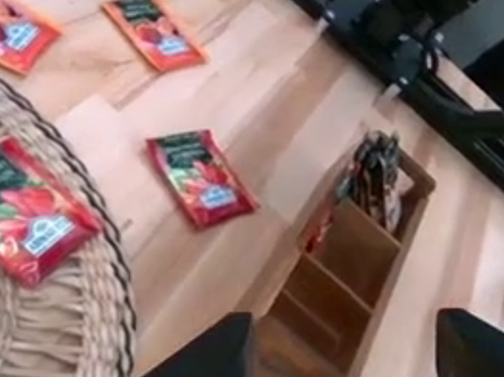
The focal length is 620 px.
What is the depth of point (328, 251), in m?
0.49
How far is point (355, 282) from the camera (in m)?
0.48
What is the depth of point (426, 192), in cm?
51.8
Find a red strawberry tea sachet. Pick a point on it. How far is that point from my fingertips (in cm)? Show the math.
Where the fingertips would meet: pixel (350, 342), depth ≈ 11.0 cm
Red strawberry tea sachet: pixel (215, 198), depth ≈ 44.5 cm
Ahead = object depth - fingertip depth = 44.5 - 11.0 = 33.5 cm
Right of the fingertips ≈ -6.5 cm
Down from the fingertips ≈ -4.5 cm
Total distance = √(ahead² + right² + down²) = √(33.5² + (-6.5)² + (-4.5)²) = 34.4 cm
